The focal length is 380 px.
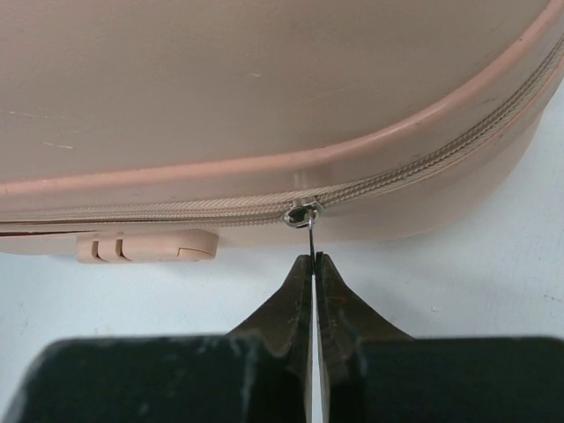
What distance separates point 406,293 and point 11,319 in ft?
1.08

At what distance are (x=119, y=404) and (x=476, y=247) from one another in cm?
21.4

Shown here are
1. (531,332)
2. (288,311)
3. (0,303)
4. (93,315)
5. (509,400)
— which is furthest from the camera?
(0,303)

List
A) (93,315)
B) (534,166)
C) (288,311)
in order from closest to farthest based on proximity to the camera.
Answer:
(288,311)
(534,166)
(93,315)

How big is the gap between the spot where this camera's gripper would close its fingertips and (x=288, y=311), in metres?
0.07

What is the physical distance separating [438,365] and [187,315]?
10.33 inches

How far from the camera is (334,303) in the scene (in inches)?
3.43

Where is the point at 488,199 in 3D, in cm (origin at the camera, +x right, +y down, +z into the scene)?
(12.2, -0.7, 20.8)

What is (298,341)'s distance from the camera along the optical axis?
66mm

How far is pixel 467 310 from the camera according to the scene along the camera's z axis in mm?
193

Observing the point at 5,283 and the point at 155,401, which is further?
the point at 5,283

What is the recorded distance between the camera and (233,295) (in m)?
0.26

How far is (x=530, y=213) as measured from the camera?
0.20m

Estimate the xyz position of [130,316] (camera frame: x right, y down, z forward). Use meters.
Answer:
(-0.114, 0.080, 0.287)

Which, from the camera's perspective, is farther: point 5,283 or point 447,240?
point 5,283

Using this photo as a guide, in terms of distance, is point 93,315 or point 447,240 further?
point 93,315

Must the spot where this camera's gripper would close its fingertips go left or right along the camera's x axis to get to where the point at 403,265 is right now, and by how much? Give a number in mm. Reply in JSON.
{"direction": "right", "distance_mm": 61}

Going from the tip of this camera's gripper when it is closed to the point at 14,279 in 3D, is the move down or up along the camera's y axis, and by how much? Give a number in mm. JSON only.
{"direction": "down", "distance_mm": 41}

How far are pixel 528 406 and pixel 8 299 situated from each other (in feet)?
1.36

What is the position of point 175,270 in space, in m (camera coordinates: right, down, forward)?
(-0.081, 0.045, 0.287)

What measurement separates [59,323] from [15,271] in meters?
0.08

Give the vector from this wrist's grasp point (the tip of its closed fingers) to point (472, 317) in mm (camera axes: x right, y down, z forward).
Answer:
(93, 38, 42)

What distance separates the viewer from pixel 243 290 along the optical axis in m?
0.26

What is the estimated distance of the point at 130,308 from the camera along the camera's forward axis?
0.29m

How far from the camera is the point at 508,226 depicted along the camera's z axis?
198 mm

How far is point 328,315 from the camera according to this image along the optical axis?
81 millimetres

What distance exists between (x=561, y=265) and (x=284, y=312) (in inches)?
7.01
